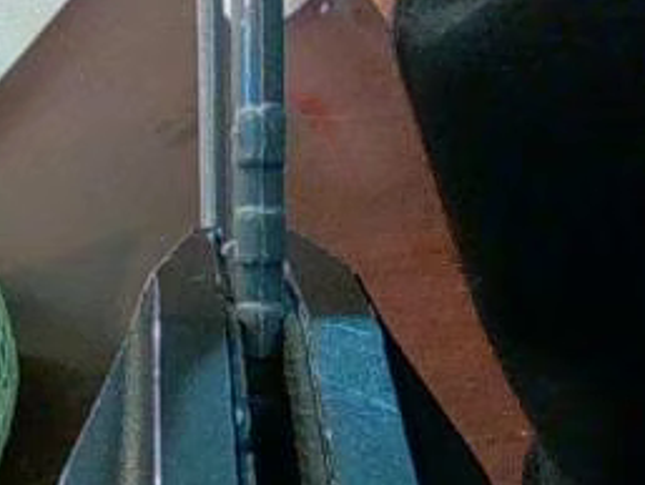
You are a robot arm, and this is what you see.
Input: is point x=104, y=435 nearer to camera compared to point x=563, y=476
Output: Yes
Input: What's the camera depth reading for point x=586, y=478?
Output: The camera sees point x=586, y=478 at a depth of 11.6 cm.
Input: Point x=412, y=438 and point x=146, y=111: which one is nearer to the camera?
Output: Measured from the camera, the closer of point x=412, y=438 and point x=146, y=111 is point x=412, y=438.
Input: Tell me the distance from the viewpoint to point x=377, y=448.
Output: The depth at point x=377, y=448 is 7.6 cm.
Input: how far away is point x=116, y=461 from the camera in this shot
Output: Point x=116, y=461 lies at roughly 7.5 cm from the camera.
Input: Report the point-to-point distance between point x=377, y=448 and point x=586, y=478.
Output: Taking depth into account, point x=377, y=448 and point x=586, y=478 are 4.7 cm apart.
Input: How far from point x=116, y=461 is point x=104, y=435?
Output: A string stretched from point x=104, y=435 to point x=116, y=461 would measure 0.3 cm.
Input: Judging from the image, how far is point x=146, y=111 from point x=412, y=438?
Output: The real-world distance between point x=146, y=111 and point x=412, y=438 is approximately 48.2 cm.
